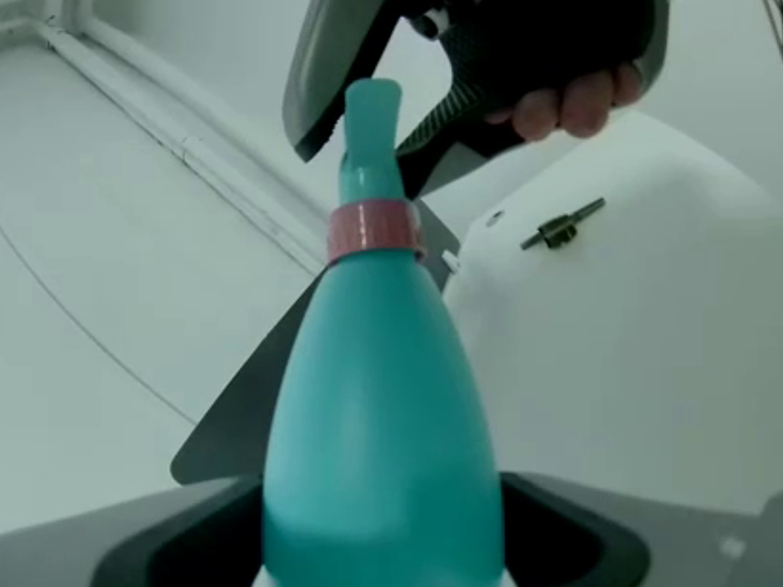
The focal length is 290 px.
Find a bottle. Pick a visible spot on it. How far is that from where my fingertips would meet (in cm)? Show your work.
Where the fingertips would meet: at (390, 466), depth ~ 11.0 cm
Bottle: at (381, 530), depth ~ 6.4 cm
Ahead = object depth - fingertip depth = 6.4 - 11.0 = -4.6 cm
Right of the fingertips ~ -0.5 cm
Down from the fingertips ~ -0.4 cm
Distance = sqrt(ahead**2 + right**2 + down**2) = sqrt((-4.6)**2 + (-0.5)**2 + (-0.4)**2) = 4.6 cm
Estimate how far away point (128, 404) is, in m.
0.449
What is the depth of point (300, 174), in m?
0.829
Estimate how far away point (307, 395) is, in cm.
7.9
